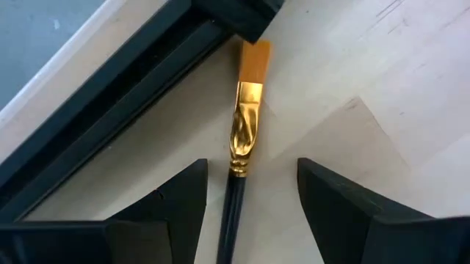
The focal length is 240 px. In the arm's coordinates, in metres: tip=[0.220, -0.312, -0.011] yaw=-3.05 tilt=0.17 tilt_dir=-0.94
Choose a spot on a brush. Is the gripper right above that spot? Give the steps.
Brush: at (246, 125)
Where the gripper would land: (257, 170)
Gap right in the picture ≈ -0.005 m
Gap up in the picture ≈ 0.023 m
Picture right, in the arm's axes = (cos(yaw), sin(yaw)) = (cos(-3.05), sin(-3.05)) = (-0.996, -0.091)
Picture up, in the arm's axes = (-sin(yaw), cos(yaw)) = (0.091, -0.996)
Move = gap right × picture right + gap up × picture up = -0.005 × (-0.996, -0.091) + 0.023 × (0.091, -0.996) = (0.007, -0.022) m
Goal = tip + move = (0.220, -0.312) + (0.007, -0.022) = (0.227, -0.334) m
Distance to move = √(0.007² + (-0.022)²) = 0.023 m
Lined up (within 0.02 m)? 0.023 ≥ 0.02, so no
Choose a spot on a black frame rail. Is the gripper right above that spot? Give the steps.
Black frame rail: at (132, 87)
Where the gripper would land: (257, 170)
Gap right in the picture ≈ -0.047 m
Gap up in the picture ≈ 0.038 m
Picture right, in the arm's axes = (cos(yaw), sin(yaw)) = (cos(-3.05), sin(-3.05)) = (-0.996, -0.091)
Picture up, in the arm's axes = (-sin(yaw), cos(yaw)) = (0.091, -0.996)
Move = gap right × picture right + gap up × picture up = -0.047 × (-0.996, -0.091) + 0.038 × (0.091, -0.996) = (0.050, -0.034) m
Goal = tip + move = (0.220, -0.312) + (0.050, -0.034) = (0.270, -0.346) m
Distance to move = √(0.050² + (-0.034)²) = 0.060 m
Lined up (within 0.02 m)? 0.060 ≥ 0.02, so no
